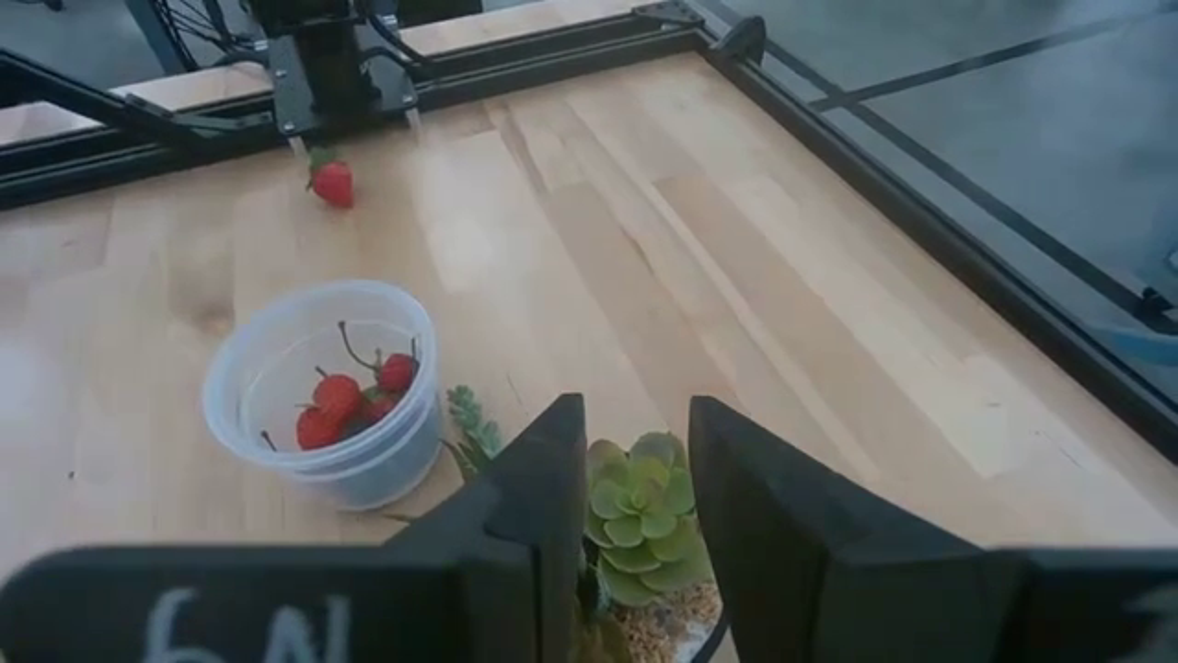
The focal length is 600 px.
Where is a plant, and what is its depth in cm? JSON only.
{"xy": [639, 514], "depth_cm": 23.4}
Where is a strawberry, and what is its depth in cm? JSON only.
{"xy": [328, 183], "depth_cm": 47.4}
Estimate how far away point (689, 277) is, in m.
0.43
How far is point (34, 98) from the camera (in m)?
0.46
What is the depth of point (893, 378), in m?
0.37
